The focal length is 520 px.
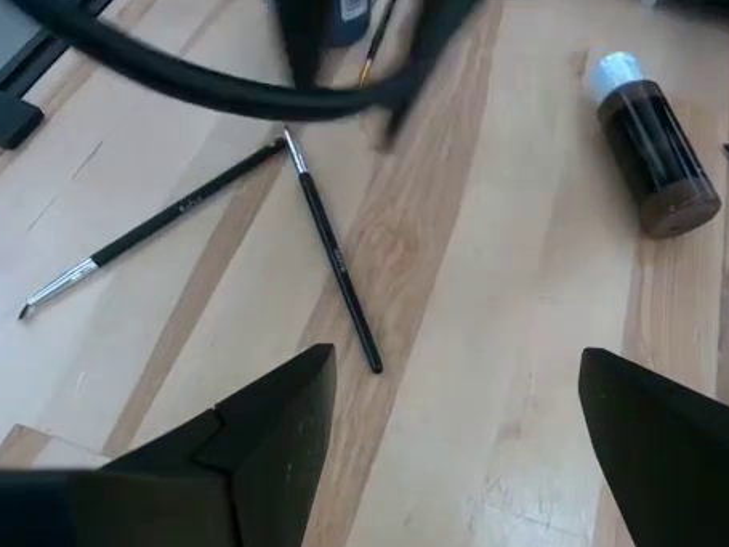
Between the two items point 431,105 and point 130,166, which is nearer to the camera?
point 130,166

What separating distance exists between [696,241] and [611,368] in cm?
20.0

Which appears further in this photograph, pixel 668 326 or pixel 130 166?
pixel 130 166

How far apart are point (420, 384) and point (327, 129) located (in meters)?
0.14

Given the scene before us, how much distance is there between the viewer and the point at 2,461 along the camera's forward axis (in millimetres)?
203

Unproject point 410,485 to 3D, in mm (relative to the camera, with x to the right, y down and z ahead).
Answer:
(18, 81, 197)

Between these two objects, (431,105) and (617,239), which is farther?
(431,105)

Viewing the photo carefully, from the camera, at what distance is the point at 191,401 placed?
212mm

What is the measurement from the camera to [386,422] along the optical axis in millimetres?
208

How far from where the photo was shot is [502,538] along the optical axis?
188 mm

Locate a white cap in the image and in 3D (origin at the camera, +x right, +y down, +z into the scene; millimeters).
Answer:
(617, 74), at (131, -102, 258)

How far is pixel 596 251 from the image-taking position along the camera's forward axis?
0.24 metres

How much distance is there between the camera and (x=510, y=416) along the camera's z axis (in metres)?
0.21

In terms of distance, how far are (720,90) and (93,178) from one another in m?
0.35

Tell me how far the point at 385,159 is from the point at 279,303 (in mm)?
93

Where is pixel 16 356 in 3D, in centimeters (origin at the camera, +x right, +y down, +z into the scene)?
(-13.9, 3.4, 22.1)

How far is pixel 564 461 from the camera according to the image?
200mm

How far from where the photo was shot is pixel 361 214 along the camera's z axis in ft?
0.83
